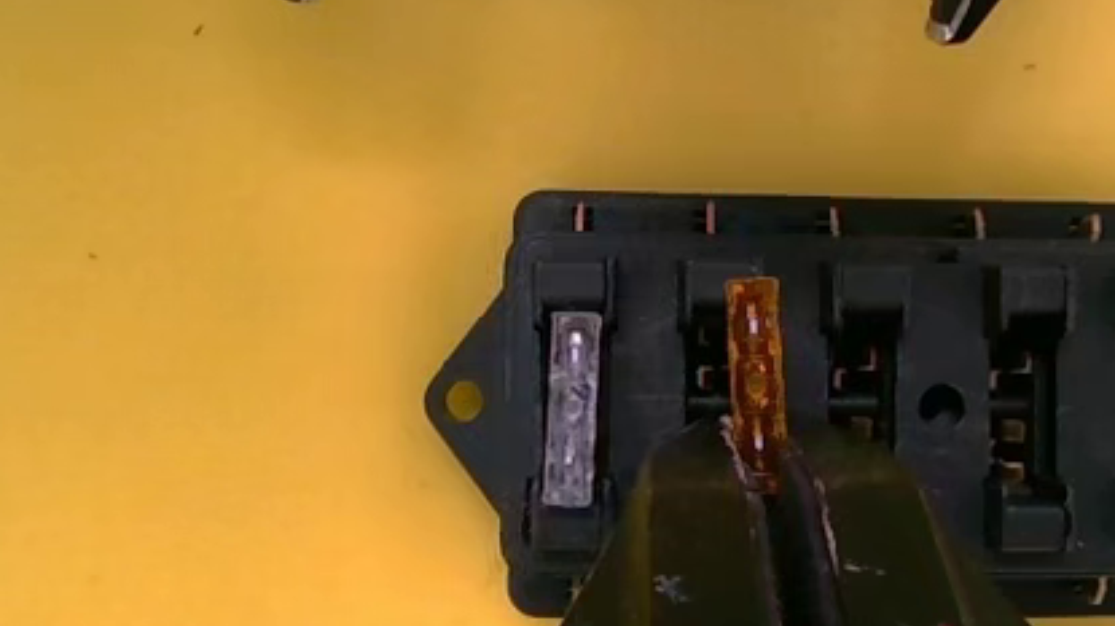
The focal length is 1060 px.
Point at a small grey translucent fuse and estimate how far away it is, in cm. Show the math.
Position in the image: (570, 407)
Endpoints: (567, 507), (575, 313)
Span in pixels = sqrt((575 - 567)^2 + (507 - 313)^2) = 194 px
True span: about 1.8 cm
Depth = focal length * true span / span in pixels = 1060 * 1.8 / 194 = 9.8 cm
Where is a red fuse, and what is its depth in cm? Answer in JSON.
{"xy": [750, 299], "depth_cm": 9.7}
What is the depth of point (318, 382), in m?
0.12
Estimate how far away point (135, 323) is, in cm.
12.1
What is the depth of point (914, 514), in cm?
7.9
